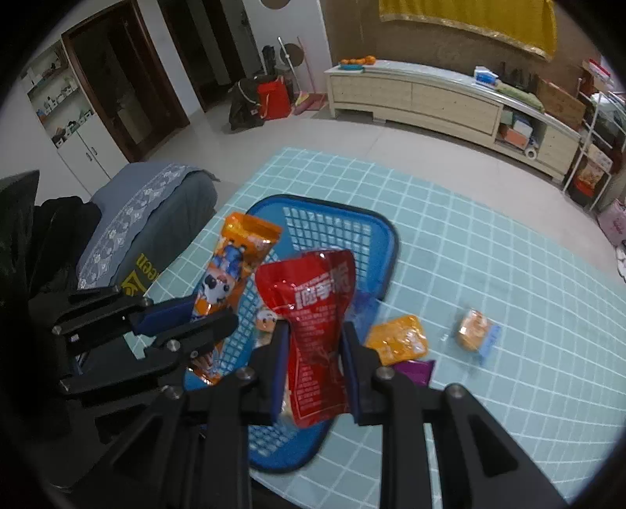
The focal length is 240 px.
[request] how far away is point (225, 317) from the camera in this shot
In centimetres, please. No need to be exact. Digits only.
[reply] 13
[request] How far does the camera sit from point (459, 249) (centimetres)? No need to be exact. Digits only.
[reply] 33
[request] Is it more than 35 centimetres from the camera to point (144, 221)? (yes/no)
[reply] Yes.
